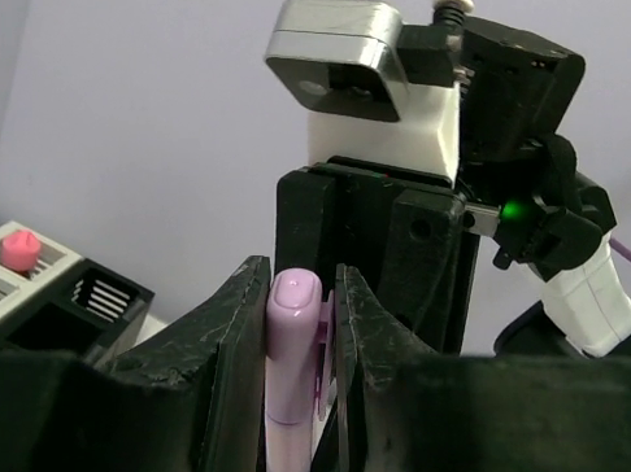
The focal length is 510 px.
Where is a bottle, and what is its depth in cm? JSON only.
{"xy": [21, 245], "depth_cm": 62.0}
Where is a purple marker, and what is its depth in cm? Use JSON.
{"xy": [292, 311], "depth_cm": 13.1}
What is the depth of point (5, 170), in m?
0.831
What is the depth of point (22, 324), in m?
0.557
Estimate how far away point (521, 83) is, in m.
0.227
